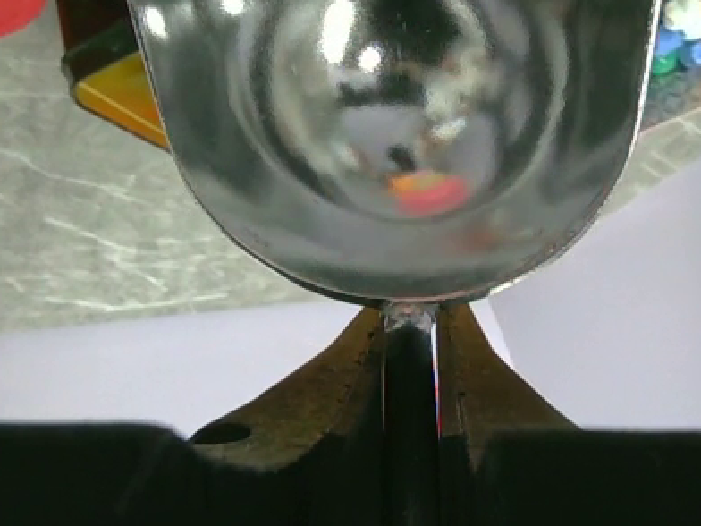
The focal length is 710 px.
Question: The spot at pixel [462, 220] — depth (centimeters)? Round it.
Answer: 9 cm

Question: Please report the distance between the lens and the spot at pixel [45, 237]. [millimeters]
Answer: 456 mm

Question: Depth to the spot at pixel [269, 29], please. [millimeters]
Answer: 83 mm

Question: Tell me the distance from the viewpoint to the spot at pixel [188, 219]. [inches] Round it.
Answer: 19 in

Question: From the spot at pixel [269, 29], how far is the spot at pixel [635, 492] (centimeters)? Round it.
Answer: 7 cm

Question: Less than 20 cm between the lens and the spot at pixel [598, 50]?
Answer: yes

